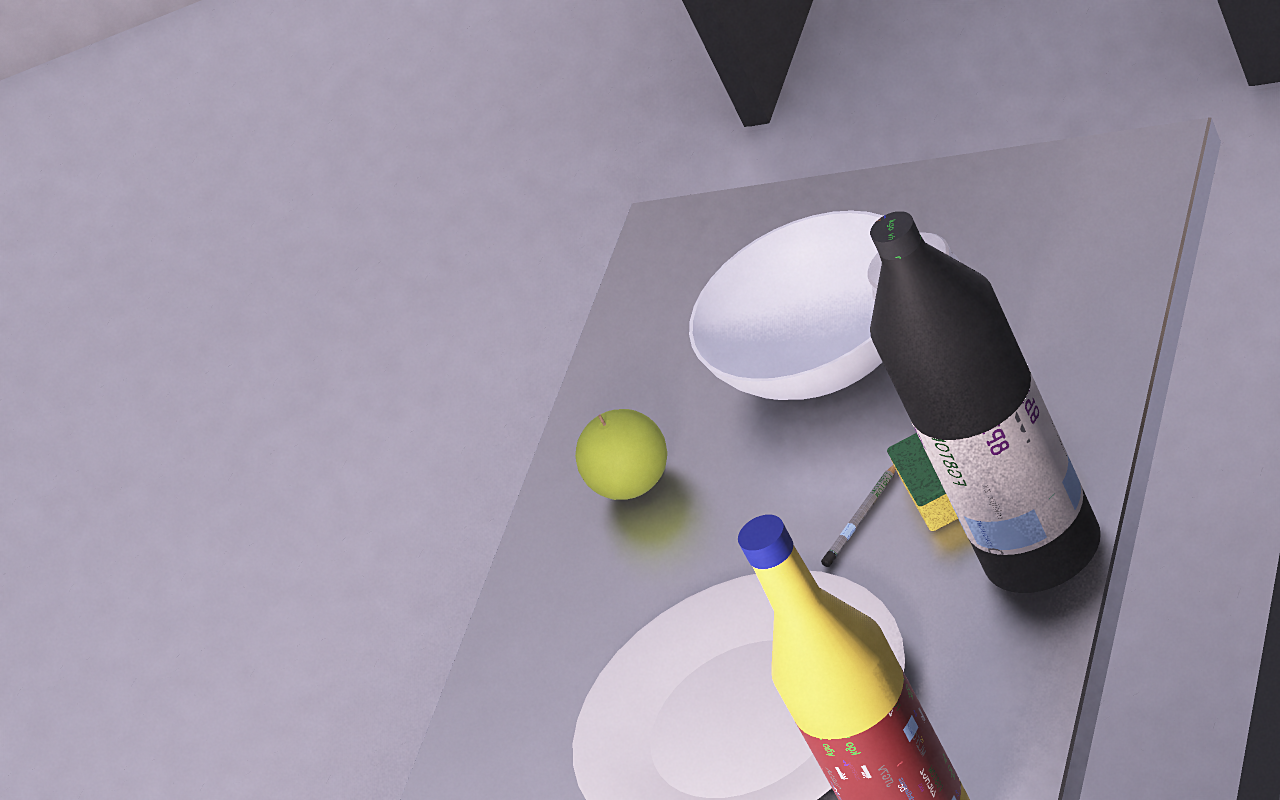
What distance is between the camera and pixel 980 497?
2270 millimetres

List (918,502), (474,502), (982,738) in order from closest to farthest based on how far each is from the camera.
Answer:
1. (982,738)
2. (918,502)
3. (474,502)

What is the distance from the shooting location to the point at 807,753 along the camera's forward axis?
229.4cm

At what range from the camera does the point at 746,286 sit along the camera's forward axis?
2651mm

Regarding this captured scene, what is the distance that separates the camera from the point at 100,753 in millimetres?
3609

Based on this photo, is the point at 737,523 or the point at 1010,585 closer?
the point at 1010,585

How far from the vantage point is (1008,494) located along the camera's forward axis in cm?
226.4

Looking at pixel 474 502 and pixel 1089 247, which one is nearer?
pixel 1089 247

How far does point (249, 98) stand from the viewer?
14.803 feet

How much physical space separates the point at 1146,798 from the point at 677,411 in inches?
25.16

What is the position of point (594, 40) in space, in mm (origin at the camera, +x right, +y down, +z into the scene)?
(-59, -464, 4265)

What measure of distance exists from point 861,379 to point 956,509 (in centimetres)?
28.7

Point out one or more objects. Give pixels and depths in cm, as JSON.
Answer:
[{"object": "bottle", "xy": [978, 413], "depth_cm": 221.8}, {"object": "pencil", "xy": [858, 517], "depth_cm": 244.7}]

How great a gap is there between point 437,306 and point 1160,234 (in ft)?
5.107

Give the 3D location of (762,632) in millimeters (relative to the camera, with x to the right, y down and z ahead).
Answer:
(89, 169, 2399)

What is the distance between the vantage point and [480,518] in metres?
3.641

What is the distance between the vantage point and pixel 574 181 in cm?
404.7

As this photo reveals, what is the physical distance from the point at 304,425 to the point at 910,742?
1.898m
